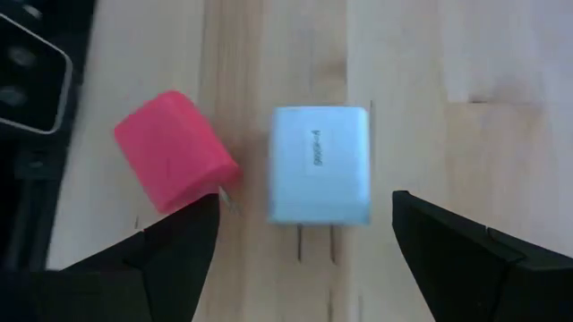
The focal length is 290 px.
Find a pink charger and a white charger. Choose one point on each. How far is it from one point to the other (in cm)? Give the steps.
Pink charger: at (175, 165), depth: about 10.8 cm
White charger: at (320, 165), depth: about 11.0 cm
Gap across the image: about 5.4 cm
Depth gap = 11.0 - 10.8 = 0.2 cm
Distance = sqrt(gap across the image^2 + depth gap^2) = sqrt(5.4^2 + 0.2^2) = 5.4 cm
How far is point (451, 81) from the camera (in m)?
0.137
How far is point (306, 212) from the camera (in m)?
0.108
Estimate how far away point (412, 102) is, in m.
0.137
